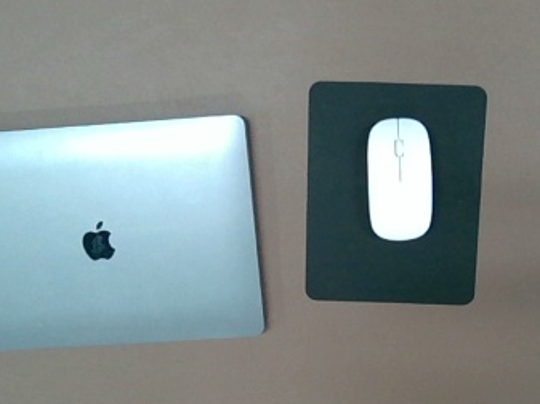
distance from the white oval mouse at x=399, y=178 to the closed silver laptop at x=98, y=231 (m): 0.29
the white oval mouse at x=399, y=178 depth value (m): 0.55
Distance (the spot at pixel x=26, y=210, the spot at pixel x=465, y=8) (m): 0.45
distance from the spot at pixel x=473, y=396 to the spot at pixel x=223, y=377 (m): 0.25
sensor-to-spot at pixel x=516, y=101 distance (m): 0.55
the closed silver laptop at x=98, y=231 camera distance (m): 0.62
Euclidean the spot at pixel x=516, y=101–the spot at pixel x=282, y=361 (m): 0.34
